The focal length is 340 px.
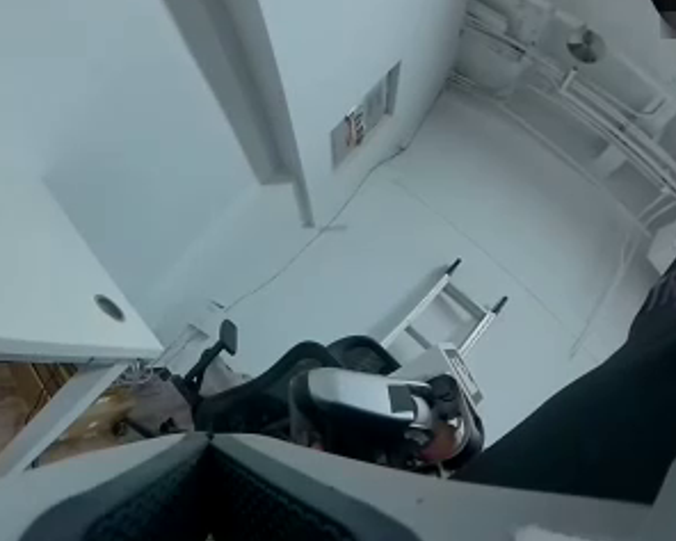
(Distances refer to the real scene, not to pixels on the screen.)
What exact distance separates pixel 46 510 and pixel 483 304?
222.5cm

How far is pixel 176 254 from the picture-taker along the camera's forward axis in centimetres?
137.6

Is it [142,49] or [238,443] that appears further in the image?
[142,49]

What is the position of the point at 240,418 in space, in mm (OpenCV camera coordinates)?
(-300, 506, 1082)

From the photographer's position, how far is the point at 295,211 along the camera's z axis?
76.37 inches

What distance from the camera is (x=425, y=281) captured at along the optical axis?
6.917 feet

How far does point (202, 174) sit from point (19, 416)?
113.1 cm

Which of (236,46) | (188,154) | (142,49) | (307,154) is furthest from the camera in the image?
(307,154)

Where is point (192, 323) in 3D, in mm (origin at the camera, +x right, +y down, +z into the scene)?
(-805, 308, 1827)

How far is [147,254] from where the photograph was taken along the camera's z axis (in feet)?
3.947

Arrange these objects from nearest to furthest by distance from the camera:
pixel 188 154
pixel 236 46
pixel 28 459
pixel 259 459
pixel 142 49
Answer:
pixel 259 459, pixel 28 459, pixel 142 49, pixel 236 46, pixel 188 154

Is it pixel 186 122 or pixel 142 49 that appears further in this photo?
pixel 186 122

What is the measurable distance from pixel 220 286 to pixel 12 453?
144.1cm

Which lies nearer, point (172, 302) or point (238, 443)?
point (238, 443)

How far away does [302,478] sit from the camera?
8.1cm

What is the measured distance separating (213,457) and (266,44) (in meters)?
1.011

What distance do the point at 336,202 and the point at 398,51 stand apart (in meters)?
0.871

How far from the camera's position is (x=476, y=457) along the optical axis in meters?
0.243

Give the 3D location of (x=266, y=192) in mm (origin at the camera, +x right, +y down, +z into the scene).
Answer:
(-326, -372, 1605)

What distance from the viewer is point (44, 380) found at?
88.7 centimetres

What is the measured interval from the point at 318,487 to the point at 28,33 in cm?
81.6

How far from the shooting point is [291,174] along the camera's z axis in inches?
63.11

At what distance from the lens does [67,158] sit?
650 mm
